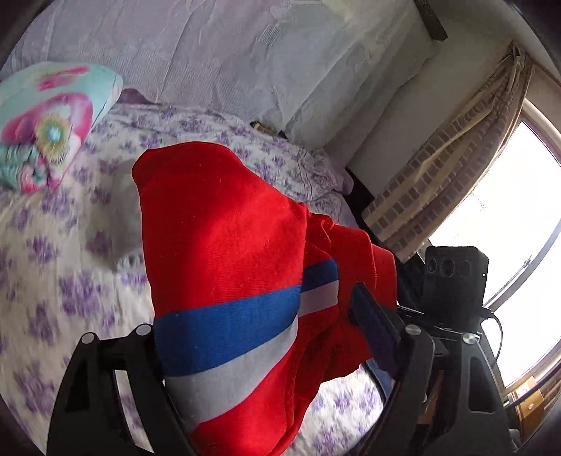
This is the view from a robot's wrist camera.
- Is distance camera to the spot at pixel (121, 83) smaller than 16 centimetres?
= no
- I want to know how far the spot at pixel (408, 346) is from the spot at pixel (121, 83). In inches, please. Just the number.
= 28.2
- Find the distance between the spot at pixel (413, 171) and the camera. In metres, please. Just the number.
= 0.706
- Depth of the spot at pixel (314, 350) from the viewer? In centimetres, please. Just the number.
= 13.5
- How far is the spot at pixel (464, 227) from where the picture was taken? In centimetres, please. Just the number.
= 81.2
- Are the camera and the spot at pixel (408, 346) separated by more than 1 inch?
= yes
